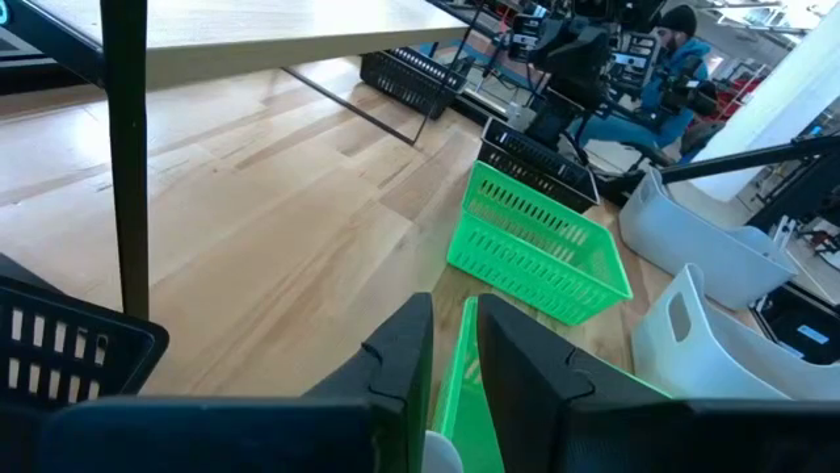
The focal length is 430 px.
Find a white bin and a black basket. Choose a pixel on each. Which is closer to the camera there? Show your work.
White bin: pixel (736, 255), depth: about 52.2 cm
Black basket: pixel (407, 74), depth: about 60.7 cm
Comparison: 52.2 < 60.7
Answer: white bin
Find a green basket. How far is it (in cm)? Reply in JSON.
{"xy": [477, 442], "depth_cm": 24.0}
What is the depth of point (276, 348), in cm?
23.3
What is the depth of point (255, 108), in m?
0.42
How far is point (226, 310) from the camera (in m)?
0.24
